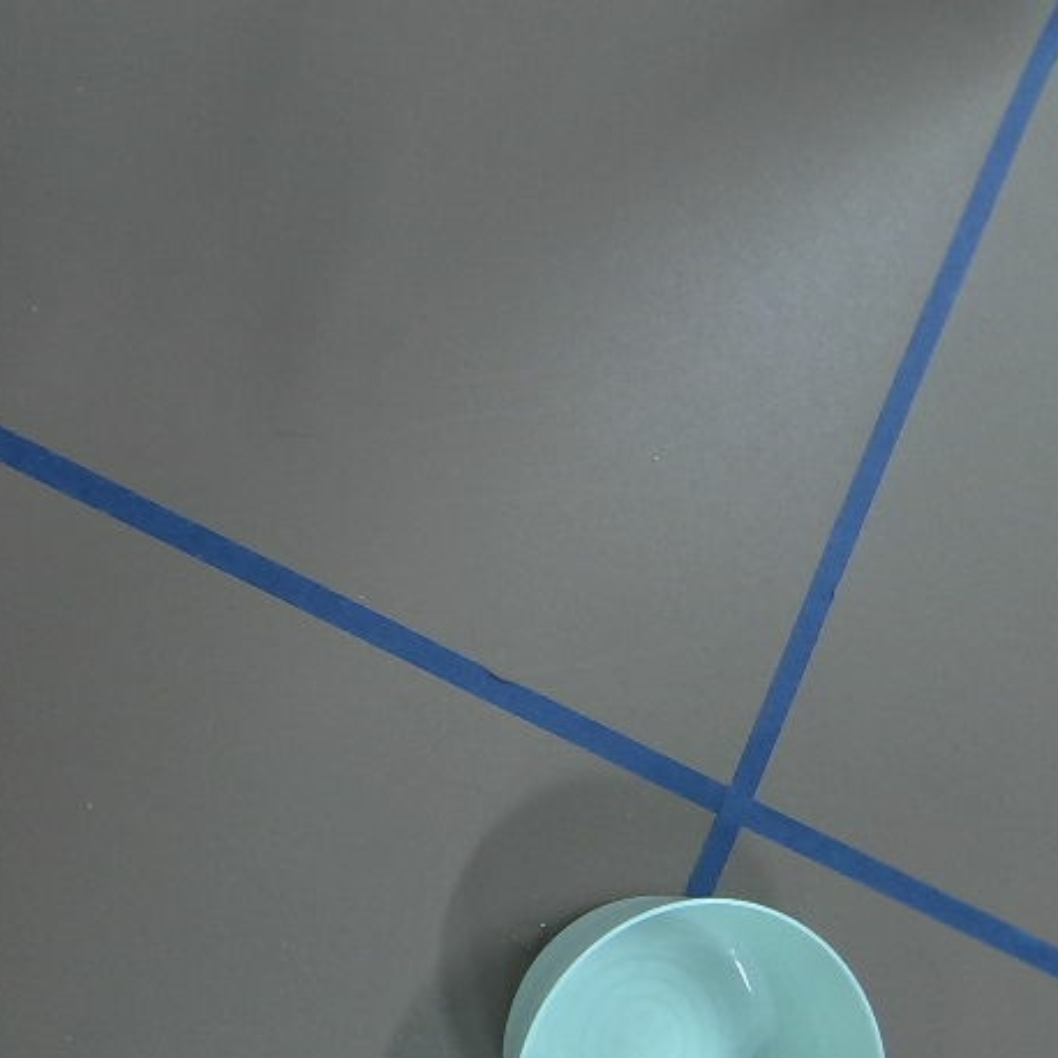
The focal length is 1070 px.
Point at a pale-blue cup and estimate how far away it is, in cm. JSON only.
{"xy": [671, 1003], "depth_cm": 35.3}
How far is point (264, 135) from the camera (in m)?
0.348
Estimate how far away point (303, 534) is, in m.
0.345
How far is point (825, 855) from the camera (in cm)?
37.1
